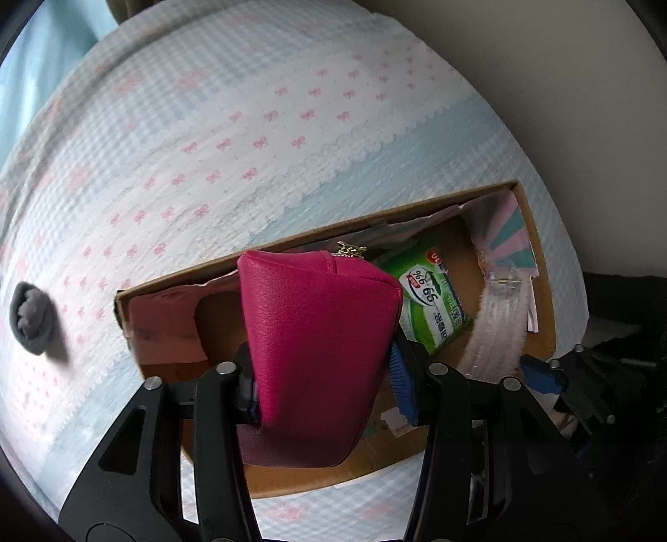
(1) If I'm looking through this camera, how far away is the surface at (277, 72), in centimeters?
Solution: 26.5
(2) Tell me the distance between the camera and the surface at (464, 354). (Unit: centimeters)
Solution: 23.2
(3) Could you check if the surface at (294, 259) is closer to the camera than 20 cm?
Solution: Yes
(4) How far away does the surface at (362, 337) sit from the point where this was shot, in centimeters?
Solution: 9.1
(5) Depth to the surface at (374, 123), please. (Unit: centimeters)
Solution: 27.1
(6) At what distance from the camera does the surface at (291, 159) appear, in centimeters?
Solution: 25.2
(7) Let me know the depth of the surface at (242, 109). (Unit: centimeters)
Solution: 25.2
